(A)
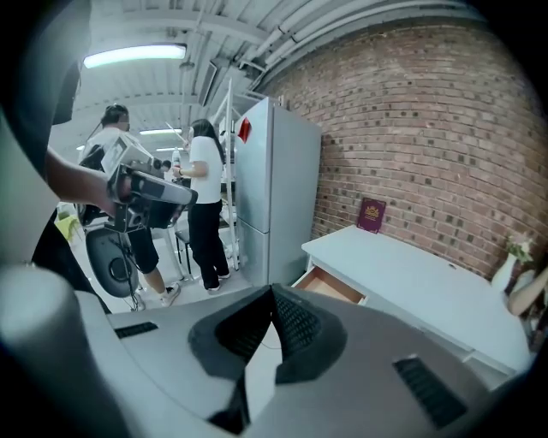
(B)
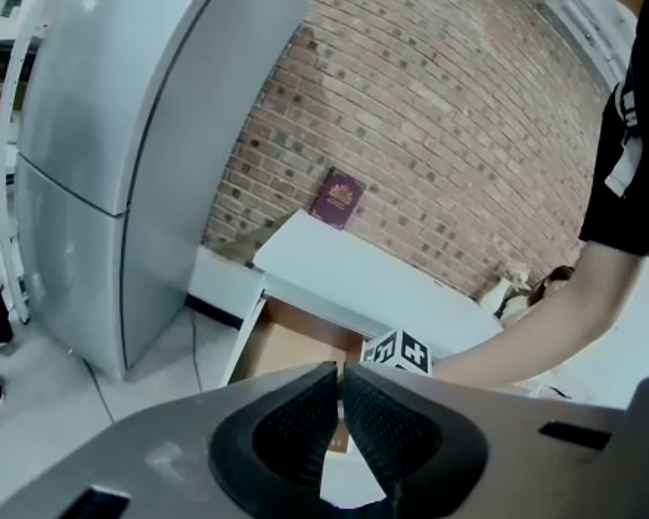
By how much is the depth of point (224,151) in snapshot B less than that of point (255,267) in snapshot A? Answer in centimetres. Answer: 31.7 centimetres.
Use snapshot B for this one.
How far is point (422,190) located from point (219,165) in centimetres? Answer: 84.5 centimetres.
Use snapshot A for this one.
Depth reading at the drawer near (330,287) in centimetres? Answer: 61.9 centimetres.
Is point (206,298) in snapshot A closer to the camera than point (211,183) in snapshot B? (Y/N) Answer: N.
